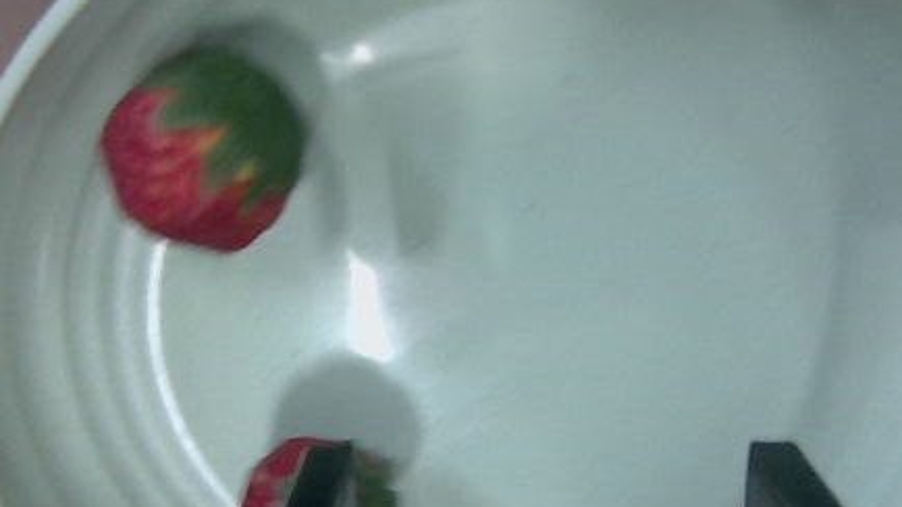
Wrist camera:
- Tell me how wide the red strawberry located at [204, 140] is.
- Probably around 2.9 centimeters.
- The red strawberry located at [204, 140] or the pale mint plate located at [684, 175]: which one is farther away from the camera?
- the pale mint plate
